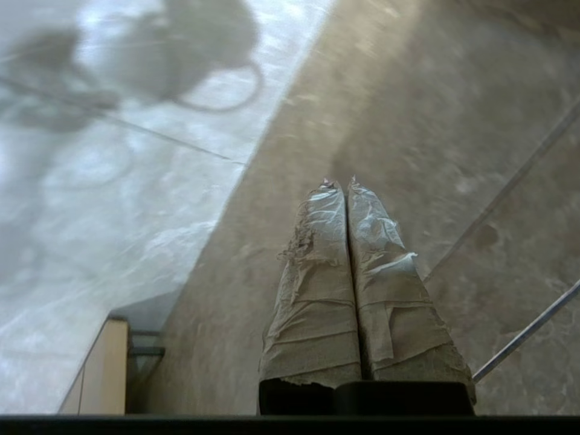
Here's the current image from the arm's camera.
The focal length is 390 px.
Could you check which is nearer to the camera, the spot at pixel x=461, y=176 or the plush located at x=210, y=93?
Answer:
plush not visible
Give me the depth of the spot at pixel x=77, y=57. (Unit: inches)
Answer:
21.1
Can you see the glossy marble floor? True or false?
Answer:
true
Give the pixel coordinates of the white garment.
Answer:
not found
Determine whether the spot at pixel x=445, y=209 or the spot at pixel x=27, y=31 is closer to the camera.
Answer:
spot at pixel x=445, y=209
